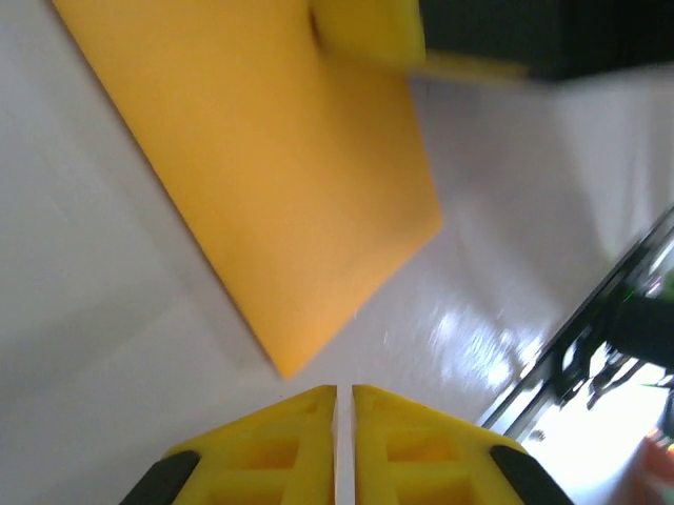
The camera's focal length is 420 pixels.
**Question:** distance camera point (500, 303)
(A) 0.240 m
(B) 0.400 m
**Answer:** A

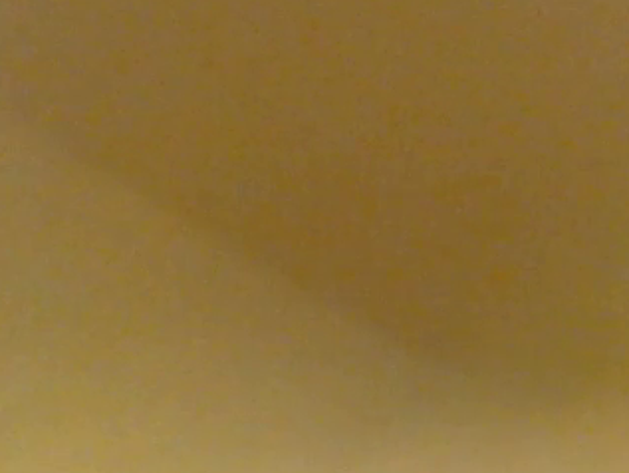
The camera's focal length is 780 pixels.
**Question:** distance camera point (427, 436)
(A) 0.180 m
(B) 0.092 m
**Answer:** B

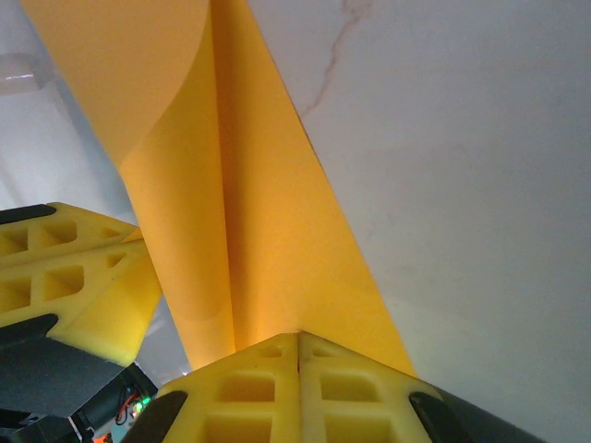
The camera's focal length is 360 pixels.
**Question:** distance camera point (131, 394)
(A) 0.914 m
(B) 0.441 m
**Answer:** B

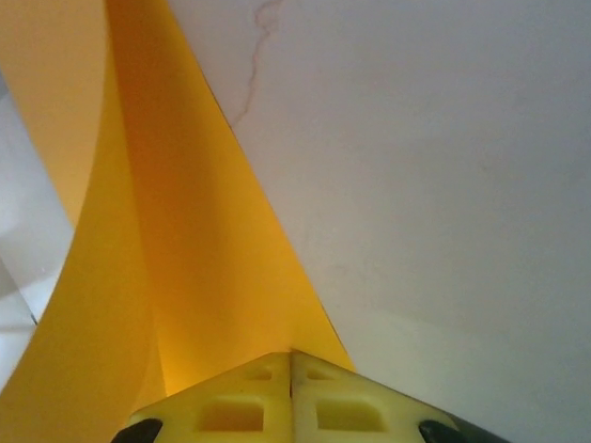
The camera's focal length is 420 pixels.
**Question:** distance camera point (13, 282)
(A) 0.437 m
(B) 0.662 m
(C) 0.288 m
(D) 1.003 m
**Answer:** B

